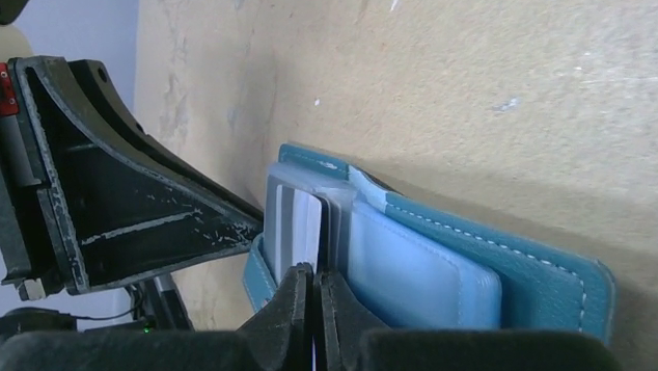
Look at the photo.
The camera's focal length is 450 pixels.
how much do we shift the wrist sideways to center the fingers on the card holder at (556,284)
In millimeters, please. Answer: I'd say 46 millimeters to the right.
